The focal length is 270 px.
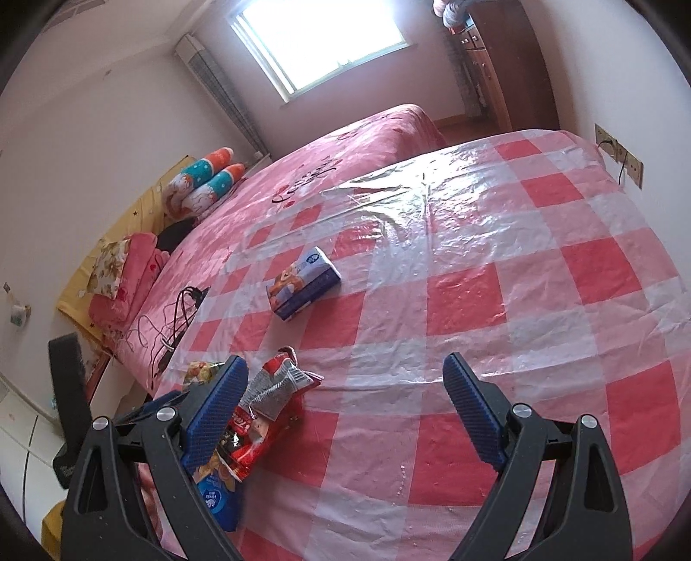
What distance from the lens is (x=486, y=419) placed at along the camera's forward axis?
7.0 cm

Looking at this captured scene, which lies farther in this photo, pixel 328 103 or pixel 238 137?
pixel 238 137

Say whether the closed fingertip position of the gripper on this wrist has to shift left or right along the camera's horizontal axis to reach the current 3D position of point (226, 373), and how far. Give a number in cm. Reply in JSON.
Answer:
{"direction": "left", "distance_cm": 4.9}

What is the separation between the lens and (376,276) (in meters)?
0.24

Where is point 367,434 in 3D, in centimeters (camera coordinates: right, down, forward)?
(1.2, 9.2, 14.7)

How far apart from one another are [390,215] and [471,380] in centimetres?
24.4

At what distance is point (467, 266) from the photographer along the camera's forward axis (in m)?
0.19

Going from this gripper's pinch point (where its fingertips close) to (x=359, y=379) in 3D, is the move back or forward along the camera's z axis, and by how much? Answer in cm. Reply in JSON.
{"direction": "forward", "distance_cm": 4.9}

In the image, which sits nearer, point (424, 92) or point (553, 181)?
point (553, 181)

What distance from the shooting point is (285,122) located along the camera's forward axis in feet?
7.96

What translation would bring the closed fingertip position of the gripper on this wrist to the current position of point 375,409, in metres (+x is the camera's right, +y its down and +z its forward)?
(0.016, 0.042, 0.027)

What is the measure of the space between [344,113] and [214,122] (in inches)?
59.52

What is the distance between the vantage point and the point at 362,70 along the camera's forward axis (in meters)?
1.83

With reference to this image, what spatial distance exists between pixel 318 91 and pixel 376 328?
2.72m

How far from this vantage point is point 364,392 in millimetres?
169

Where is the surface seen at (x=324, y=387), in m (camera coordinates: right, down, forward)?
(-0.018, 0.075, 0.188)

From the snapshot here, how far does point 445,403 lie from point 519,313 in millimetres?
75

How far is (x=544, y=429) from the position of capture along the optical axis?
56 mm

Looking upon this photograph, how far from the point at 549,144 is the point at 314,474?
428 millimetres

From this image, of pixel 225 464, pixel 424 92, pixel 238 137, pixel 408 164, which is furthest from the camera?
pixel 238 137

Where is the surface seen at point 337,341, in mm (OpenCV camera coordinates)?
(-8, 44, 212)

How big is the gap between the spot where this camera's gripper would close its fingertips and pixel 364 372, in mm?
57

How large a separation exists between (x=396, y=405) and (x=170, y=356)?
68.4 centimetres

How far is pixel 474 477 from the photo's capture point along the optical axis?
0.323 ft

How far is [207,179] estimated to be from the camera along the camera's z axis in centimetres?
180.2

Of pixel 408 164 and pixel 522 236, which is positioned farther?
pixel 408 164

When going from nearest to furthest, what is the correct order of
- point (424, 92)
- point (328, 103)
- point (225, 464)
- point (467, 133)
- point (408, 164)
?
point (225, 464) → point (408, 164) → point (467, 133) → point (424, 92) → point (328, 103)
